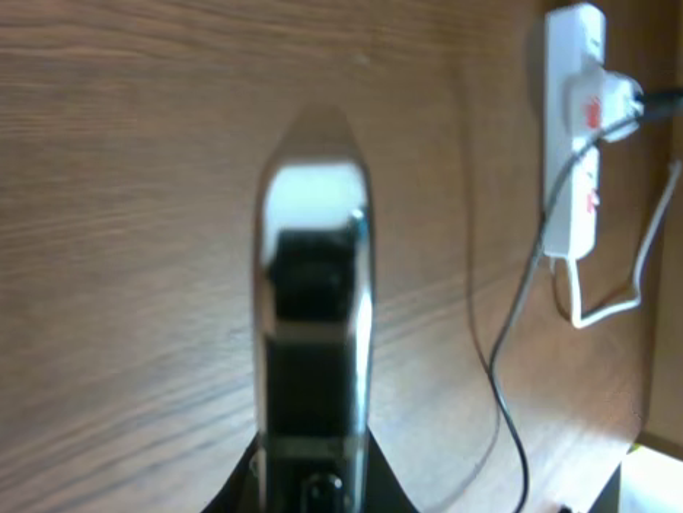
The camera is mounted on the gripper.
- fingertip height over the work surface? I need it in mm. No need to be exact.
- The drop is 117 millimetres.
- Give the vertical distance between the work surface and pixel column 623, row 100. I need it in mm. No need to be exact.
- It's 59 millimetres up.
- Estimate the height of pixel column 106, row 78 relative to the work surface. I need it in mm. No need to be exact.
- It's 0 millimetres up.
